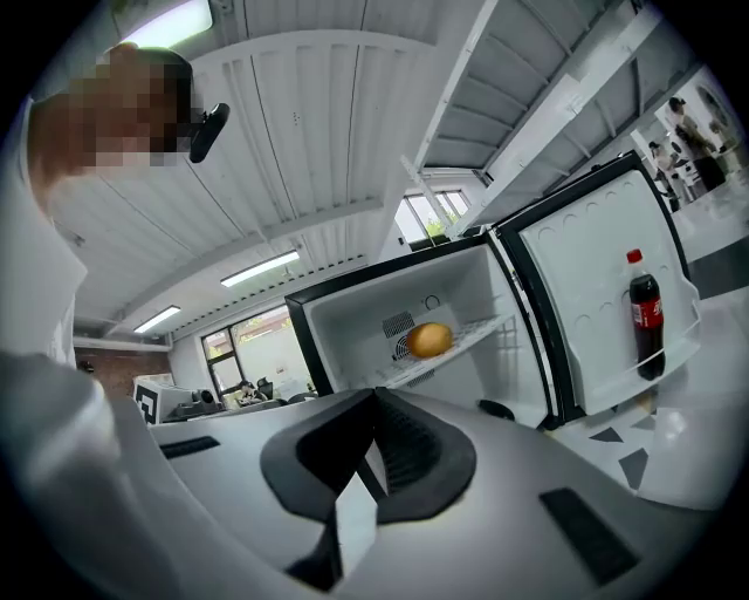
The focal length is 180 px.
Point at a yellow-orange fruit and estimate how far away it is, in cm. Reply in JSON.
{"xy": [430, 341], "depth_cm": 28.4}
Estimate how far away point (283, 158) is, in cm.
126.8
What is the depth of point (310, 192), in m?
1.813
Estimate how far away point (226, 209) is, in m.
1.422
